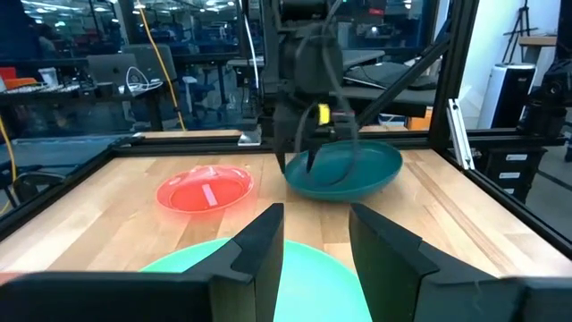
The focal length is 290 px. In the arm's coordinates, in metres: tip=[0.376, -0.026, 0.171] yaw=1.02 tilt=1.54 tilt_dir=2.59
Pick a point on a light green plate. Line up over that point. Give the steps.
Light green plate: pixel (320, 294)
Spot straight below the gripper: below the picture
Gap right in the picture: about 0.019 m
Gap up in the picture: about 0.120 m
Picture right, in the arm's axes = (cos(yaw), sin(yaw)) = (cos(1.02), sin(1.02)) = (0.523, 0.852)
Picture up, in the arm's axes = (-sin(yaw), cos(yaw)) = (-0.852, 0.523)
Move = gap right * picture right + gap up * picture up = 0.019 * (0.523, 0.852) + 0.120 * (-0.852, 0.523) = (-0.092, 0.079) m
Goal = tip + move = (0.376, -0.026) + (-0.092, 0.079) = (0.284, 0.053) m
Length of the move = sqrt((-0.092)^2 + 0.079^2) = 0.121 m
Lined up to begin with (within 0.02 m)? 0.121 >= 0.02, so no
